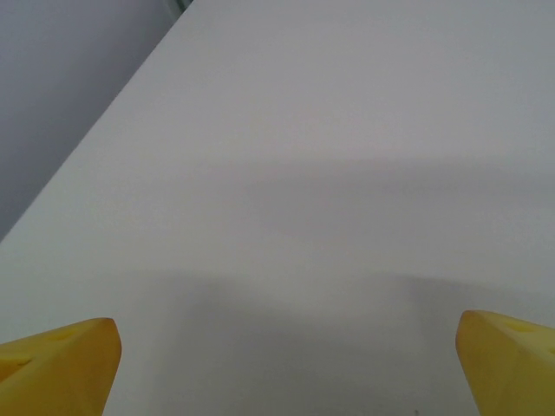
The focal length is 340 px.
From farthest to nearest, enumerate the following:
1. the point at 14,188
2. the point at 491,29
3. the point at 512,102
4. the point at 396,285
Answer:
the point at 14,188 > the point at 491,29 > the point at 512,102 > the point at 396,285

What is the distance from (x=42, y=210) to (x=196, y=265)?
136 mm

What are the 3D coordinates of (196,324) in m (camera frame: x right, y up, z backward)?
(-0.035, -0.053, -0.153)

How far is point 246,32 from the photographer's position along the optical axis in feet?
1.078

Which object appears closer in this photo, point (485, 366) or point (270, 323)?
point (485, 366)

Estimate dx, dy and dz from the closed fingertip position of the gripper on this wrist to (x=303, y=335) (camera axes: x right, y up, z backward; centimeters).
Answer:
(1.0, -1.8, -4.6)

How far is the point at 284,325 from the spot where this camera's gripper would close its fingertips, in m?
0.053

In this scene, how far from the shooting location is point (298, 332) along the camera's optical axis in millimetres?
140

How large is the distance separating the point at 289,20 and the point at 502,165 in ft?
0.796

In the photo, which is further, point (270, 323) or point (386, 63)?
point (386, 63)

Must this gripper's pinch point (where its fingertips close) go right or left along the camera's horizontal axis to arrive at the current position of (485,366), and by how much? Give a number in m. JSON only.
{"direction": "right", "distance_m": 0.049}

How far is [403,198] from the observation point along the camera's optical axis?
16.8 cm

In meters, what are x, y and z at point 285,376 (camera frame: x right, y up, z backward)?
(0.004, -0.065, -0.131)

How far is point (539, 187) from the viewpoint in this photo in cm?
15.5

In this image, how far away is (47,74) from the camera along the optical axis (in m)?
0.298

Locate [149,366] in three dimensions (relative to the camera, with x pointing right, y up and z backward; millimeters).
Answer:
(-54, -69, -146)

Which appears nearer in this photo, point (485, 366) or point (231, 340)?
point (485, 366)

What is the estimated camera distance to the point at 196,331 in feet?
0.496

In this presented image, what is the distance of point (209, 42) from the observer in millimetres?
336

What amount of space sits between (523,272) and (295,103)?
0.167m

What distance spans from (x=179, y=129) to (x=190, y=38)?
156 mm

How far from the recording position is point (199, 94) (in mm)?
277

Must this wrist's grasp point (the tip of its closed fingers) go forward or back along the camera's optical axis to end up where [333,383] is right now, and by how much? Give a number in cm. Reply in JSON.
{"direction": "forward", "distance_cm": 3.3}

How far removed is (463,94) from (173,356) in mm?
214

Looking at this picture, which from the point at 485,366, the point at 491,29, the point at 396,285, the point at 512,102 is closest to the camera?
the point at 485,366

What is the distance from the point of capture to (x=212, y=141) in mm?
234
